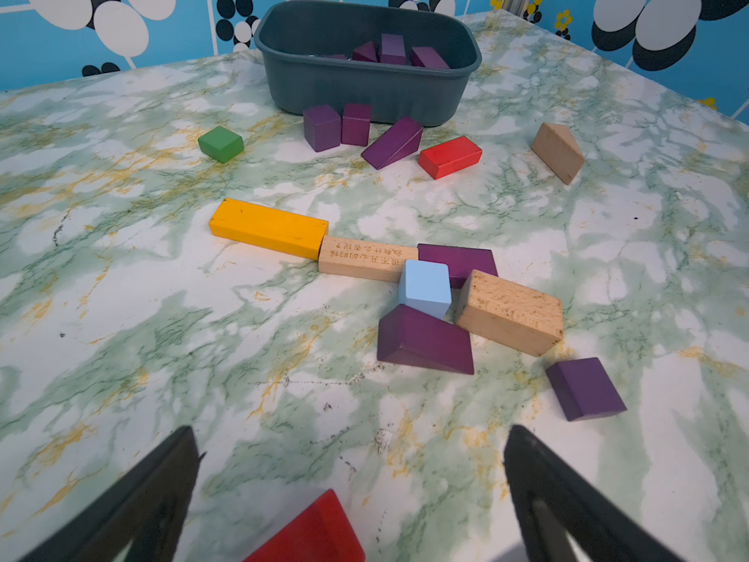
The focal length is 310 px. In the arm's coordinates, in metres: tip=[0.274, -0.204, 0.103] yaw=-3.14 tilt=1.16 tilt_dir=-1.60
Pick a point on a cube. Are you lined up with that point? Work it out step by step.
Cube: pixel (424, 289)
Where the gripper would land if lowered vertically: (333, 484)
Gap right in the image ≈ 0.057 m
Gap up in the image ≈ 0.098 m
Image right, in the arm's axes = (cos(yaw), sin(yaw)) = (cos(-3.14), sin(-3.14)) = (-1.000, -0.002)
Image up, in the arm's axes = (-sin(yaw), cos(yaw)) = (0.002, -1.000)
Move = gap right × image right + gap up × image up = 0.057 × (-1.000, -0.002) + 0.098 × (0.002, -1.000) = (-0.057, -0.098) m
New position = tip + move = (0.274, -0.204) + (-0.057, -0.098) = (0.217, -0.302) m
Distance to move = √((-0.057)² + (-0.098)²) = 0.113 m
Lined up (within 0.02 m)? 0.113 ≥ 0.02, so no
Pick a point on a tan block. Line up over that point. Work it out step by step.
Tan block: pixel (503, 311)
Where the gripper would land if lowered vertically: (333, 484)
Gap right in the image ≈ 0.106 m
Gap up in the image ≈ 0.085 m
Image right, in the arm's axes = (cos(yaw), sin(yaw)) = (cos(-3.14), sin(-3.14)) = (-1.000, -0.002)
Image up, in the arm's axes = (-sin(yaw), cos(yaw)) = (0.002, -1.000)
Move = gap right × image right + gap up × image up = 0.106 × (-1.000, -0.002) + 0.085 × (0.002, -1.000) = (-0.106, -0.085) m
New position = tip + move = (0.274, -0.204) + (-0.106, -0.085) = (0.168, -0.289) m
Distance to move = √((-0.106)² + (-0.085)²) = 0.136 m
Lined up already (within 0.02 m)? 0.136 ≥ 0.02, so no
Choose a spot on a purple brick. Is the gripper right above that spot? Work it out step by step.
Purple brick: pixel (418, 340)
Where the gripper would land if lowered vertically: (333, 484)
Gap right in the image ≈ 0.051 m
Gap up in the image ≈ 0.069 m
Image right, in the arm's axes = (cos(yaw), sin(yaw)) = (cos(-3.14), sin(-3.14)) = (-1.000, -0.002)
Image up, in the arm's axes = (-sin(yaw), cos(yaw)) = (0.002, -1.000)
Move = gap right × image right + gap up × image up = 0.051 × (-1.000, -0.002) + 0.069 × (0.002, -1.000) = (-0.051, -0.069) m
New position = tip + move = (0.274, -0.204) + (-0.051, -0.069) = (0.223, -0.273) m
Distance to move = √((-0.051)² + (-0.069)²) = 0.086 m
Lined up (within 0.02 m)? 0.086 ≥ 0.02, so no
